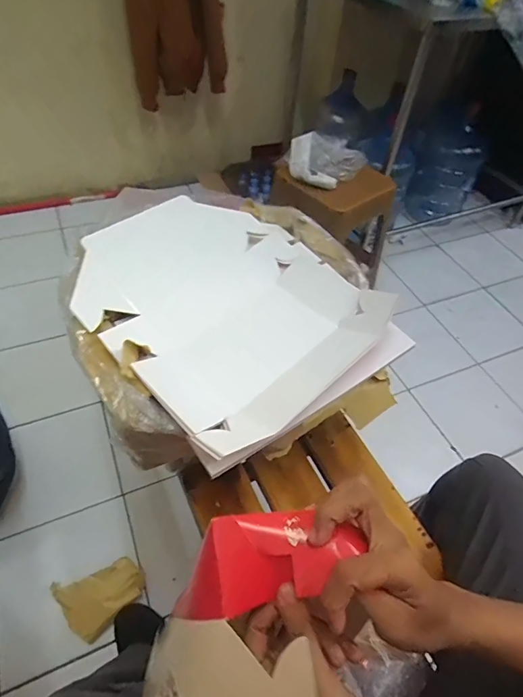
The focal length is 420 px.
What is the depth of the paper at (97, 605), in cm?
93.0
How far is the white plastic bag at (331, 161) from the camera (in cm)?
122.3
